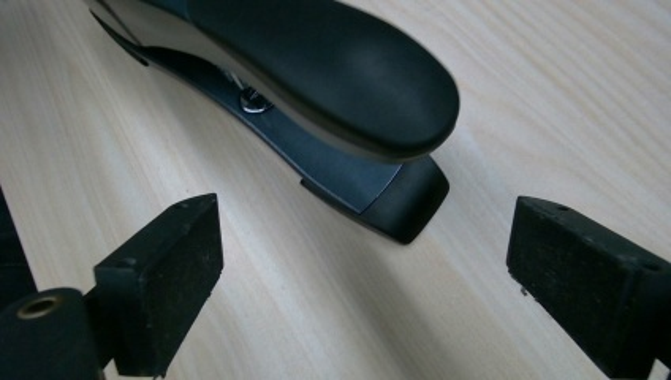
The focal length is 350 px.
Is the camera more than 11in away from point [246, 266]? Write 1 for yes and 0 for no.
0

Compute the depth of point [100, 331] in camera coordinates.
2.5in.

From the camera, how far is point [208, 83]?
7.5in.

How do point [214, 273] and point [242, 114] compare, which is closer to the camera?
Point [214, 273].

Estimate how far from the lens point [447, 168] is.
6.9in.

